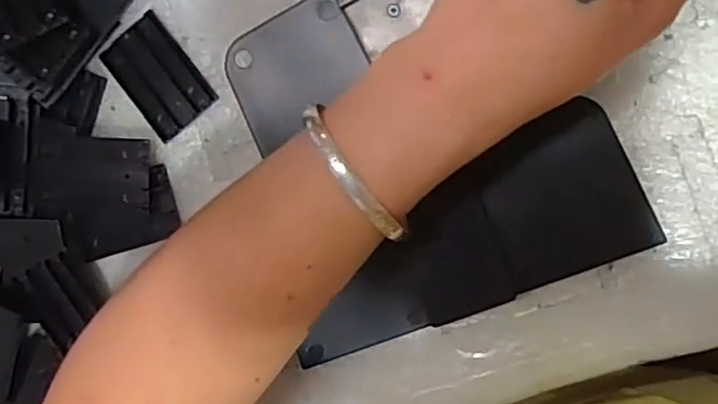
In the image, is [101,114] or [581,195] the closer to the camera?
[581,195]

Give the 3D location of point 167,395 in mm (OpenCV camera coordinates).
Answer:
(-63, 65, 225)

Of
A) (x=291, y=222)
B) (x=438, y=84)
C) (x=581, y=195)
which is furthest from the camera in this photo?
(x=581, y=195)

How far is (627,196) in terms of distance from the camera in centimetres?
26.0

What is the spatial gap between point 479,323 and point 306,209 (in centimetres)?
11.9

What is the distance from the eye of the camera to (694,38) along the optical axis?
26.6cm

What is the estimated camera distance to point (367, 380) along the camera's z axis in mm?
312

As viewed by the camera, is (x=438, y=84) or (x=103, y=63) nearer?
(x=438, y=84)

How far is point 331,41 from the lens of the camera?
27.3cm

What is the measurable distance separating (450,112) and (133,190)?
18.6 centimetres

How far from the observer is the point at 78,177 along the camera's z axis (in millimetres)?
323

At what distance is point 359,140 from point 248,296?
0.064 m

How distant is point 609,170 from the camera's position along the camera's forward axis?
261 mm

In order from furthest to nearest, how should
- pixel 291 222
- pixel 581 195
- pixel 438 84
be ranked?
pixel 581 195 → pixel 291 222 → pixel 438 84

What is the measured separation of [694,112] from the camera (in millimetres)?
269

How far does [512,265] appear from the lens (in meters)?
0.267

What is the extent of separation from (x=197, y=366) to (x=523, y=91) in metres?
0.139

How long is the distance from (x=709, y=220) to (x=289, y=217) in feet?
0.598

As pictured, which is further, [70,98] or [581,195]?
[70,98]

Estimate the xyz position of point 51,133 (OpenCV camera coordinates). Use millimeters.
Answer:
(-146, -33, 326)

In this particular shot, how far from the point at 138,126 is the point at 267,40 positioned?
0.279ft

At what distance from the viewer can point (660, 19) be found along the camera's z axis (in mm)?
196

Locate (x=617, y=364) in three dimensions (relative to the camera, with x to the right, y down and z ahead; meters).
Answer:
(0.117, 0.073, 0.284)
